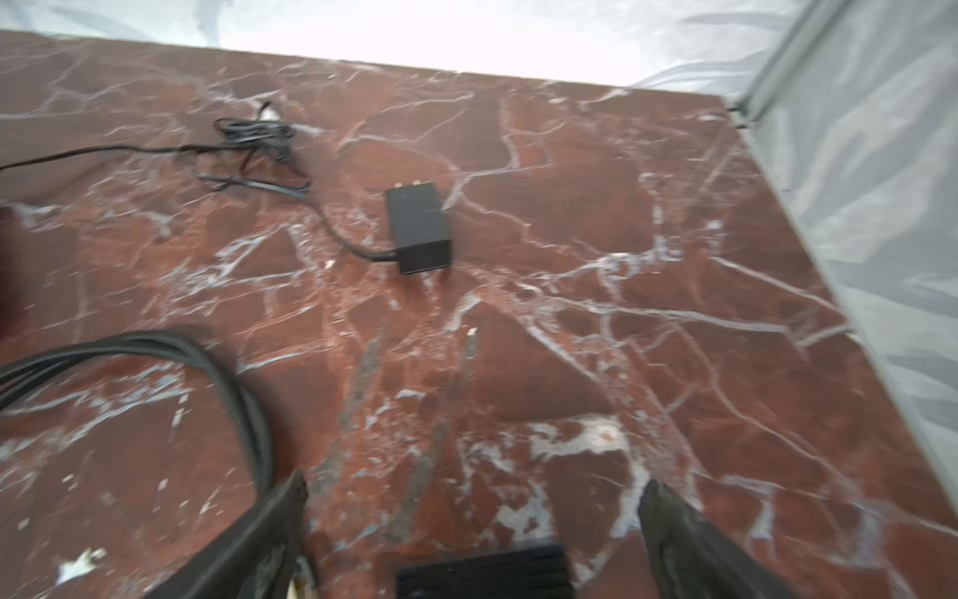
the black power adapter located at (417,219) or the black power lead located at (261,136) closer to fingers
the black power adapter
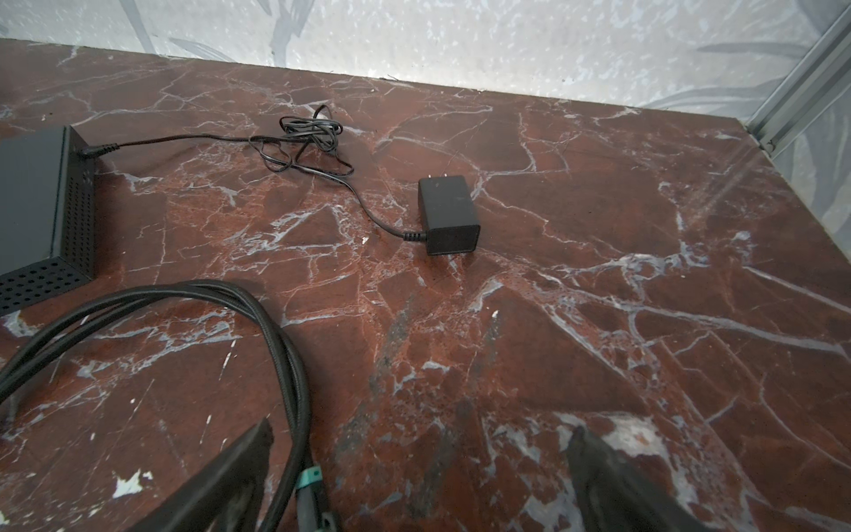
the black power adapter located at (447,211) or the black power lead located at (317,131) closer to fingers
the black power adapter
